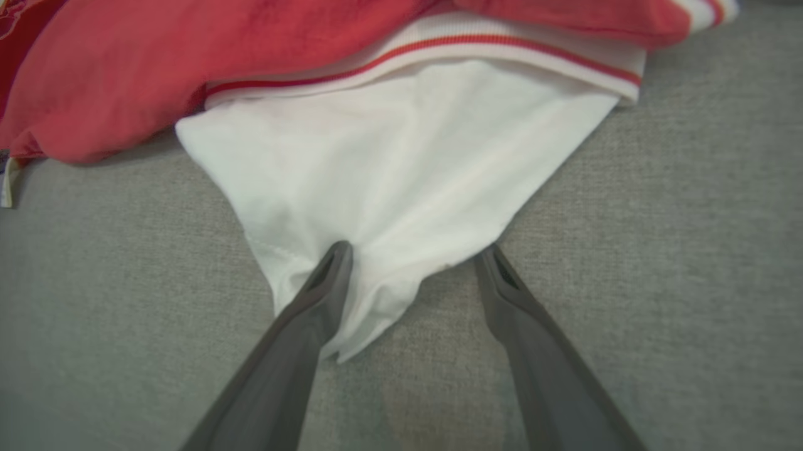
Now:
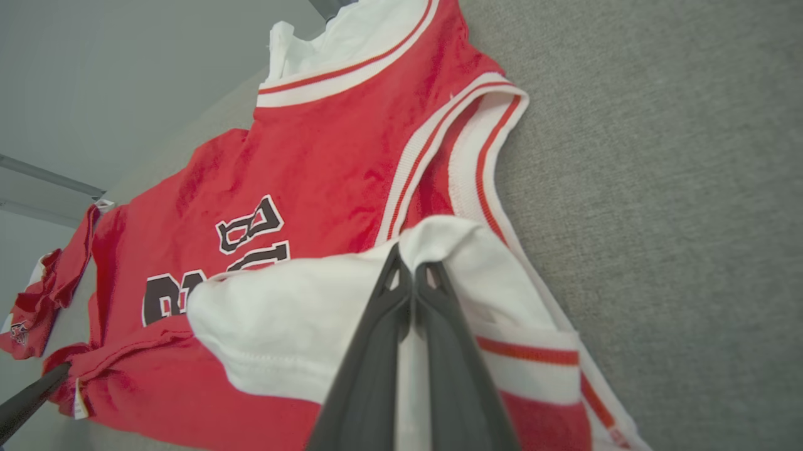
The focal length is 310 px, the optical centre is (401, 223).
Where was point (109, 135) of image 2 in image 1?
out of view
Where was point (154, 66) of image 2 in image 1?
out of view
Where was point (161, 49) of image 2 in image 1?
out of view
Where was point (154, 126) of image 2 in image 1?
out of view
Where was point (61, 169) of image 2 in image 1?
out of view
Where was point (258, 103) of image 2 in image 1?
out of view
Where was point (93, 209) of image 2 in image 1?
out of view
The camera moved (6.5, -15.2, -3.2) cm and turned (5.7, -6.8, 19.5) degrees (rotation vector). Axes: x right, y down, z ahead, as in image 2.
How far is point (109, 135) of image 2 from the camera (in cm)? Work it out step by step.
Same point in image 1: out of view, so can't triangulate
Depth by eye ≈ 76.6 cm
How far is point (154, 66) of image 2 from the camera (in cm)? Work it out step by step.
Same point in image 1: out of view, so can't triangulate
Depth by eye ≈ 60.0 cm
